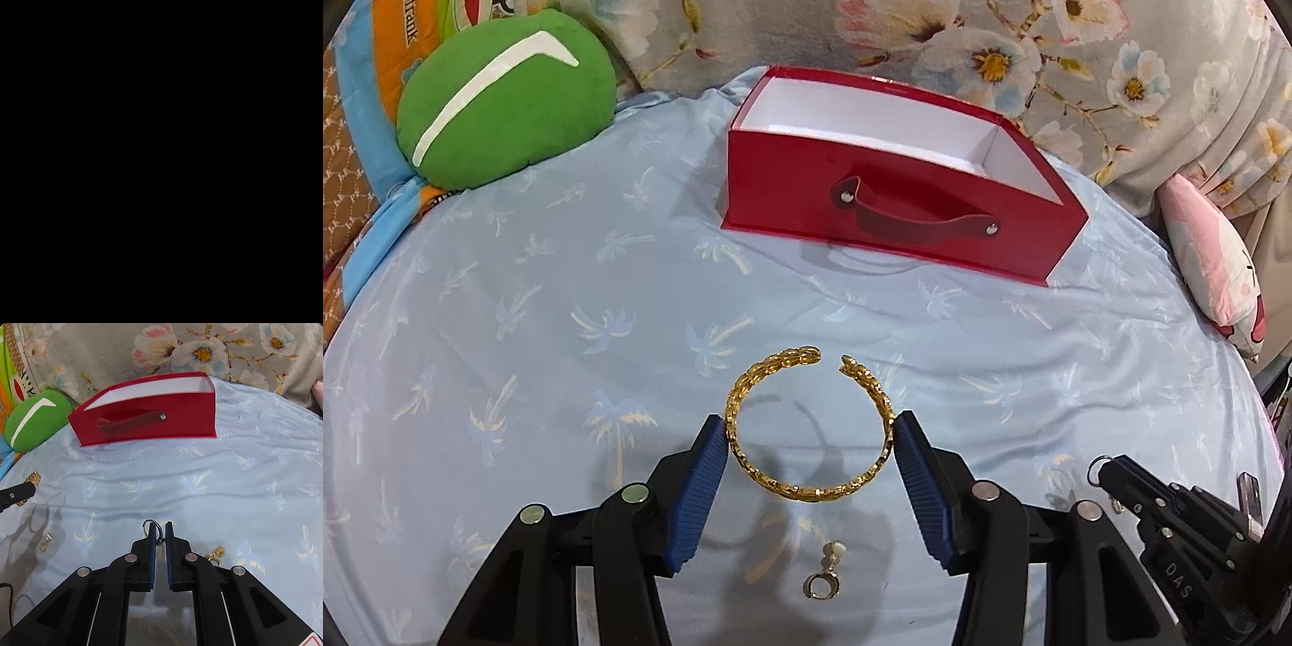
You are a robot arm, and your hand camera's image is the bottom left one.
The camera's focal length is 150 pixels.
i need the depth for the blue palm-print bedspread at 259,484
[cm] 18 centimeters
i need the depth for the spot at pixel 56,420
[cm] 51 centimeters
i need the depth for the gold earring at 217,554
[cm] 13 centimeters
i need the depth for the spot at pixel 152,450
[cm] 27 centimeters
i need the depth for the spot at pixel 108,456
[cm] 28 centimeters
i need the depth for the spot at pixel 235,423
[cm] 31 centimeters
